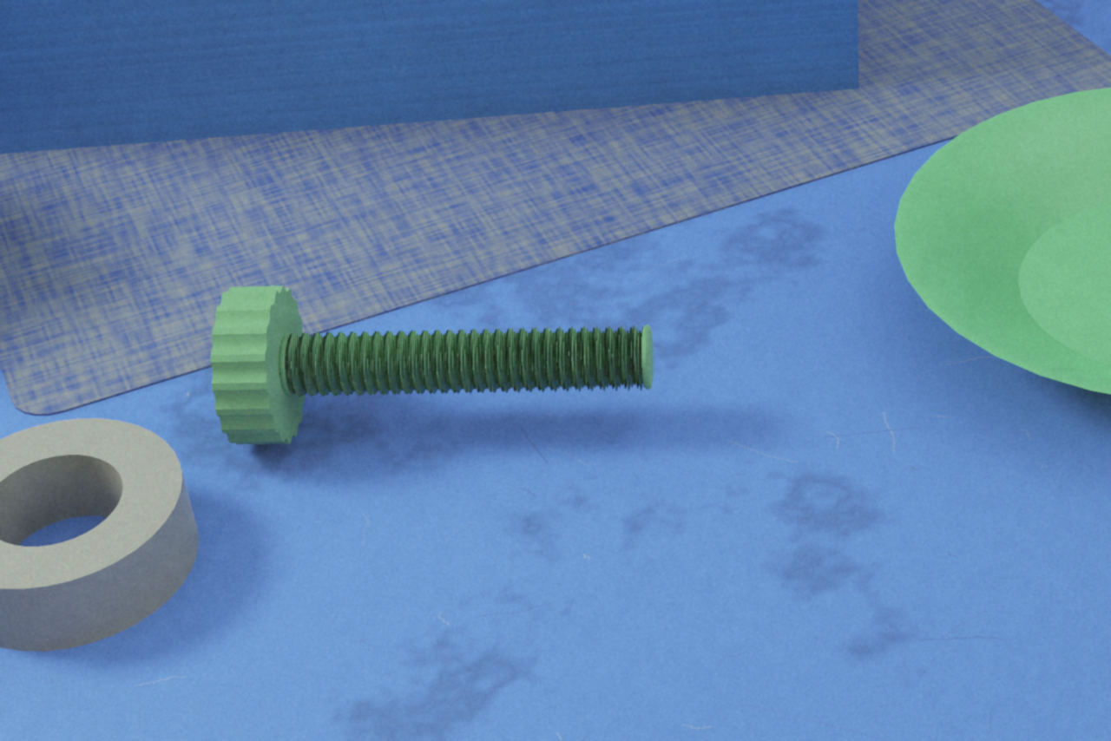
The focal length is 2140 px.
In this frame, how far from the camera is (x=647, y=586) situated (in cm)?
47.2

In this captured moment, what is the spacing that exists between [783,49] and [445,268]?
4.96 inches

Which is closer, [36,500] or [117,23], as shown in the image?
[36,500]

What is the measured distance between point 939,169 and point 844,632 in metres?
0.154

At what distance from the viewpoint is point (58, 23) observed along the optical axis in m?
0.624

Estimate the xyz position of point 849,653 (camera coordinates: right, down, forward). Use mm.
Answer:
(62, 60, 449)

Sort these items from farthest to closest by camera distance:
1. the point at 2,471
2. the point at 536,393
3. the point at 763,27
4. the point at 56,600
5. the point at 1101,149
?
the point at 763,27
the point at 1101,149
the point at 536,393
the point at 2,471
the point at 56,600

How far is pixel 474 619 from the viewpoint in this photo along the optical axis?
0.468 metres

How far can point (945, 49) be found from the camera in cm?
64.5

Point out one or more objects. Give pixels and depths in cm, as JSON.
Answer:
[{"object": "bolt", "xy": [299, 363], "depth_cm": 51.2}]

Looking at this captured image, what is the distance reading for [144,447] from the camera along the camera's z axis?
0.498 meters

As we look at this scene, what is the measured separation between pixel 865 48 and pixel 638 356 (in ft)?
0.633

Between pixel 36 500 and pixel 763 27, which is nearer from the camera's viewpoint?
pixel 36 500

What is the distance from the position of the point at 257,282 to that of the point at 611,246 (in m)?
0.097

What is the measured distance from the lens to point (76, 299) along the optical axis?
22.98 inches

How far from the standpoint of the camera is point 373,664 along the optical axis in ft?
1.511

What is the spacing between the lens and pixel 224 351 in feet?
1.646

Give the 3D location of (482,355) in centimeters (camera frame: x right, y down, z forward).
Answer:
(-1.7, -0.4, 50.7)
